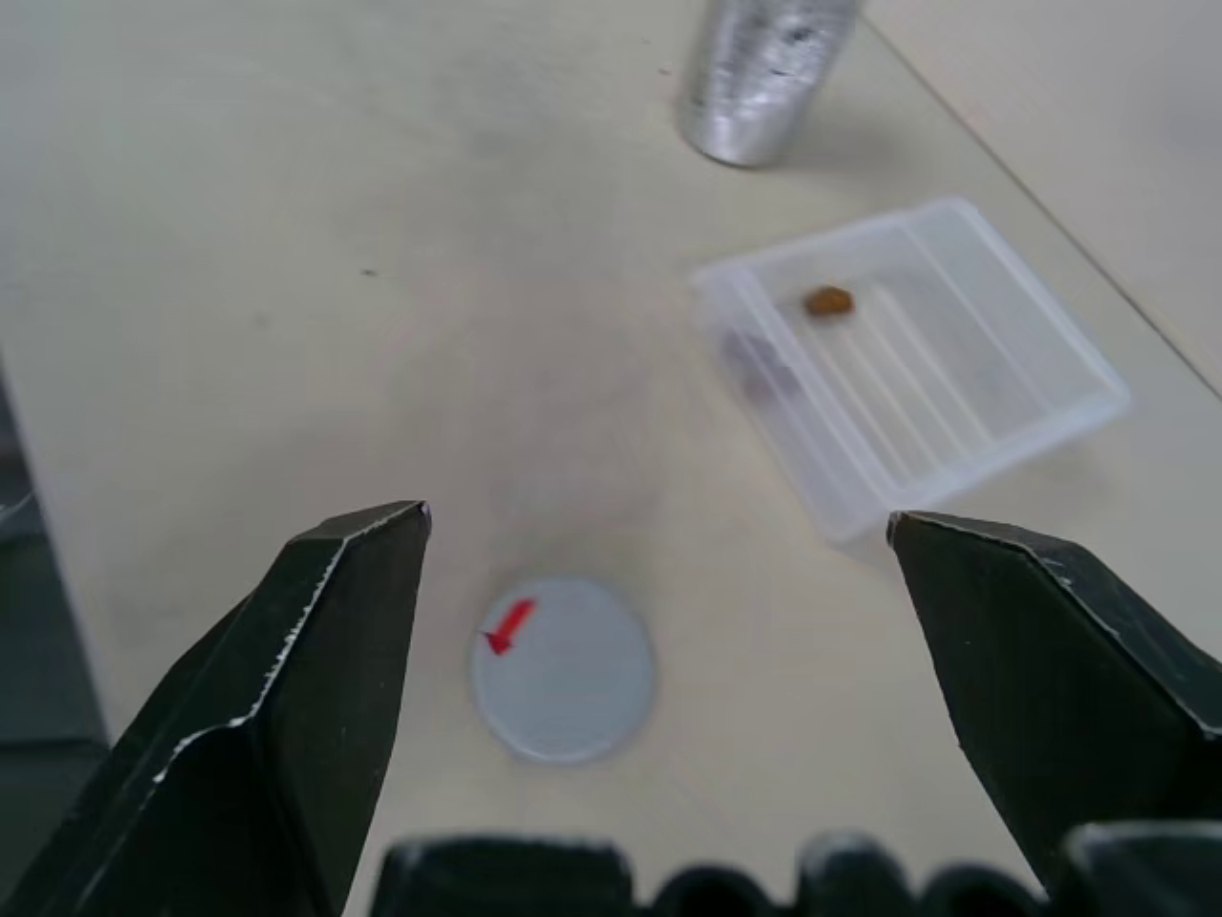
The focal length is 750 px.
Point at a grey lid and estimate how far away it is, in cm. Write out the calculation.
Location: (562, 658)
Edges: (563, 577), (563, 761)
Size in the image = 761 - 577 = 184 px
True size ≈ 5.1 cm
Depth = focal length × true size / size in the image = 750 × 5.1 / 184 = 20.8 cm
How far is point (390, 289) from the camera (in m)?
0.26
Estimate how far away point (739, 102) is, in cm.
30.3
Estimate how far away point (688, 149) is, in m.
0.32
